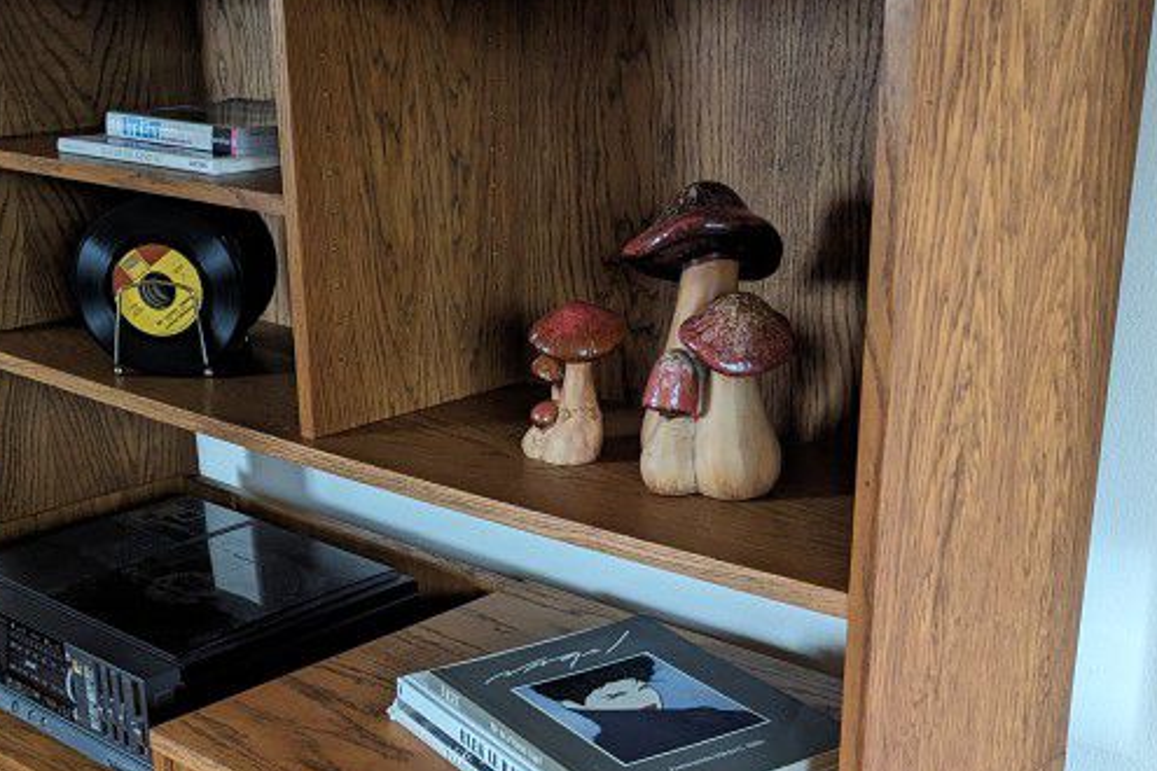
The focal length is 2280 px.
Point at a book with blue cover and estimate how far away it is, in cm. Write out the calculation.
Pixel: (627, 741)
Edges: (389, 713), (833, 765)
Size in pixels = √((833 − 389)² + (765 − 713)²) = 447 px
Real size ≈ 32.1 cm
Depth = focal length × real size / size in pixels = 2280 × 32.1 / 447 = 163.7 cm
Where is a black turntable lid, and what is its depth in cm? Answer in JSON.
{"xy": [188, 575], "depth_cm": 209.6}
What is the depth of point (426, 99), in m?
1.74
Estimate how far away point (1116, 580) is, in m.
1.71
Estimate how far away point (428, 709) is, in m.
1.71
